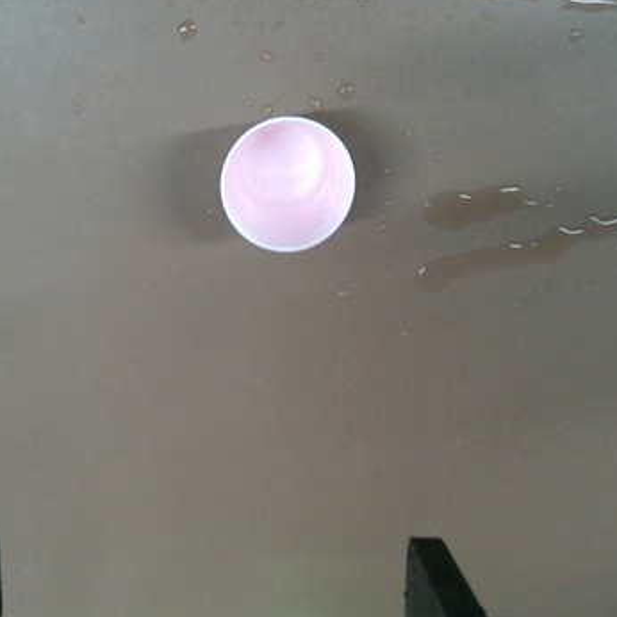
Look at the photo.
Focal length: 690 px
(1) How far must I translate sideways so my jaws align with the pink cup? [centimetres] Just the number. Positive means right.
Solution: 3.6
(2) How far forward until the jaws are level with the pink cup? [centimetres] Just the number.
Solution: 30.0
